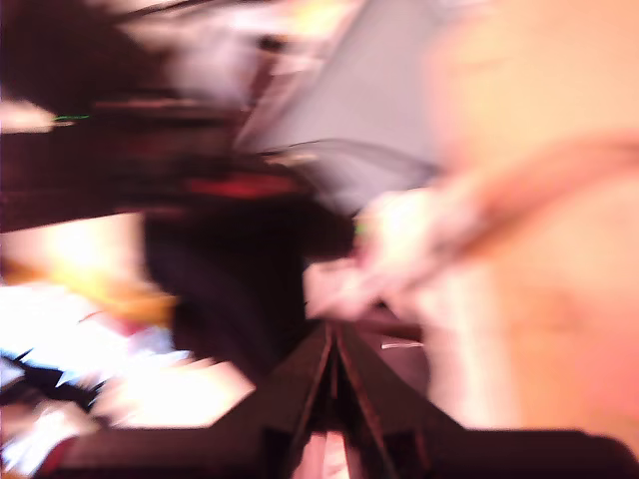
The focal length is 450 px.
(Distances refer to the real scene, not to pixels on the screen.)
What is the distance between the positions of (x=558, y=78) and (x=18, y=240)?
0.401m

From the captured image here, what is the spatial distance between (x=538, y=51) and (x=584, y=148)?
0.185m

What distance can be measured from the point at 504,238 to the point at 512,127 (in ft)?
0.433

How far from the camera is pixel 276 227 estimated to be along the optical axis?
156 millimetres

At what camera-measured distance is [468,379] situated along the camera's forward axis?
11.13 inches

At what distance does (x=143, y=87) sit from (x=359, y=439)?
164 millimetres

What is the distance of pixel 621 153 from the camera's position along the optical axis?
0.275 m

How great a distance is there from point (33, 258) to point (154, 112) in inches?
2.94

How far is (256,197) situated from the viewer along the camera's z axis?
155 mm

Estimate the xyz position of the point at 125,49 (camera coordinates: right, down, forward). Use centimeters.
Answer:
(-8.1, -7.8, 18.4)

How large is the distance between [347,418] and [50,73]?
0.544ft

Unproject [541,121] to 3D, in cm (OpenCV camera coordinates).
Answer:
(17.5, -9.8, 37.0)

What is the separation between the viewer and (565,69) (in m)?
0.381

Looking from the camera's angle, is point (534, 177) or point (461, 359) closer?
point (461, 359)

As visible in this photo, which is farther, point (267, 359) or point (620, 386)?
point (620, 386)

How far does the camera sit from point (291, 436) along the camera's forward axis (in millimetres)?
73

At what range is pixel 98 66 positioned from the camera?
17.9cm

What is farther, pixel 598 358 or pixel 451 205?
pixel 451 205

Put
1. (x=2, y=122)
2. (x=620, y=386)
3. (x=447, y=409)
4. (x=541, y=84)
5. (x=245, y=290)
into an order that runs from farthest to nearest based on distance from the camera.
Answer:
(x=541, y=84)
(x=447, y=409)
(x=620, y=386)
(x=2, y=122)
(x=245, y=290)

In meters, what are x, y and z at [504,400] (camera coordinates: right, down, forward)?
(0.098, 0.087, 0.250)

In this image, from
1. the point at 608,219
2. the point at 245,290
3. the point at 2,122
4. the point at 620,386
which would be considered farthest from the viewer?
the point at 608,219

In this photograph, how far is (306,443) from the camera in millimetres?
86

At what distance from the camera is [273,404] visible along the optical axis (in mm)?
86
